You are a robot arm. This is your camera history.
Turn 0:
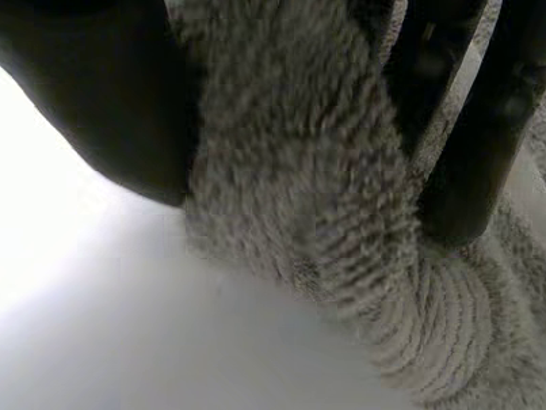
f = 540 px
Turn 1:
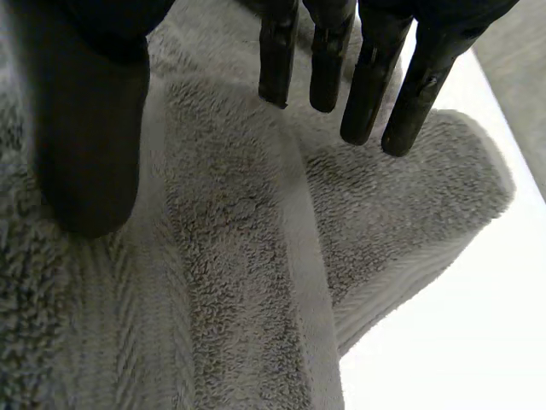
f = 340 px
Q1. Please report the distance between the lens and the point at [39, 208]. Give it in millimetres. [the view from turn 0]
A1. 180 millimeters

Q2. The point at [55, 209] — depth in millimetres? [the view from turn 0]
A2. 181 millimeters

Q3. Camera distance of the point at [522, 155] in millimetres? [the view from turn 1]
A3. 535 millimeters

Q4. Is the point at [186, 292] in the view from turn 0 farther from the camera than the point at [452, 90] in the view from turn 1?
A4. No

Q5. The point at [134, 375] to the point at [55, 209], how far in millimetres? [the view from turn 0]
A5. 62 millimeters

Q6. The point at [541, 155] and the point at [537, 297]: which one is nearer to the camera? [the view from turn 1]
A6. The point at [537, 297]

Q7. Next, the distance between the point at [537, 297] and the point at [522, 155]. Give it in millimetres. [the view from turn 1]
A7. 266 millimeters

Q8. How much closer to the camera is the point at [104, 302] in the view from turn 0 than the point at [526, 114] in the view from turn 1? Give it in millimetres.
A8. 360 millimeters

